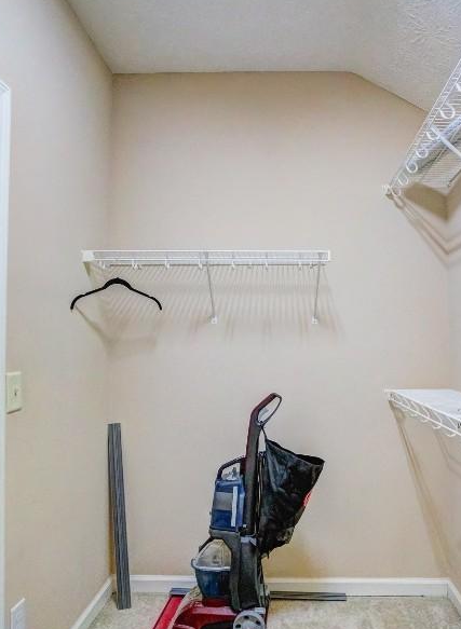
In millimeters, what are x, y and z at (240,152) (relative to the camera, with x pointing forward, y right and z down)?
(2163, 56, -848)

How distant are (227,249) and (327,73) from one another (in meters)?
1.08

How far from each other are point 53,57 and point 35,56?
0.48 feet

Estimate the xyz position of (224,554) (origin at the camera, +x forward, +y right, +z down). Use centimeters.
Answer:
(179, -3, 110)

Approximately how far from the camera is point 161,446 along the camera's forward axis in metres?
2.07

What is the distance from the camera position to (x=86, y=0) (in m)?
1.78

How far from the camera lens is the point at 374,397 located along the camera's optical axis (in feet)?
6.58

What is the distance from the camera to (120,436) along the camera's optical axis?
207cm

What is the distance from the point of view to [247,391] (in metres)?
2.05

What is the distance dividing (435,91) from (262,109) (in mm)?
844

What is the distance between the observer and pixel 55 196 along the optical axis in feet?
5.42

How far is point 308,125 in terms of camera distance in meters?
2.15

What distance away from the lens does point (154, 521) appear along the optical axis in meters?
2.04

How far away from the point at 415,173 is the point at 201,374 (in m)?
1.45

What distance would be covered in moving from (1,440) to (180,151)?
162 cm

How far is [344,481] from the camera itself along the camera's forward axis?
198 cm

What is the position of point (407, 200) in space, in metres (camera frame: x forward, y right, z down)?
(2.08, 0.93, -0.59)

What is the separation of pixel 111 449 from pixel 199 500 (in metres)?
0.51
